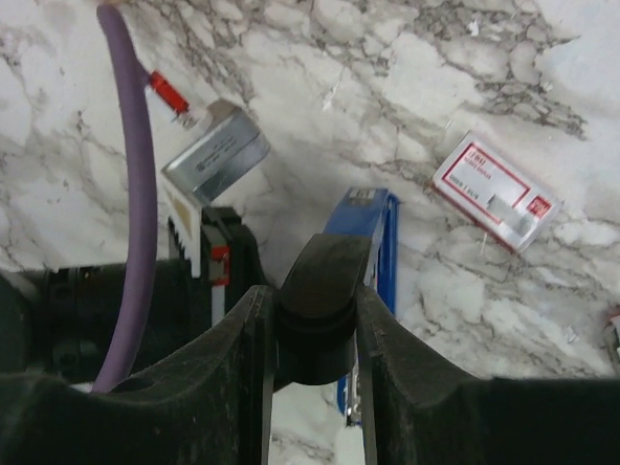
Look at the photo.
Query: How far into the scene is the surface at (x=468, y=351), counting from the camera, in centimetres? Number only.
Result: 28.1
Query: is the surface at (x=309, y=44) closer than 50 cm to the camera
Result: Yes.
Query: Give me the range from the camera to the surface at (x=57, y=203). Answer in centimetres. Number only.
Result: 35.1
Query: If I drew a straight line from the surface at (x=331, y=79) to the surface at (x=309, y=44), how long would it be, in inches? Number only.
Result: 1.0
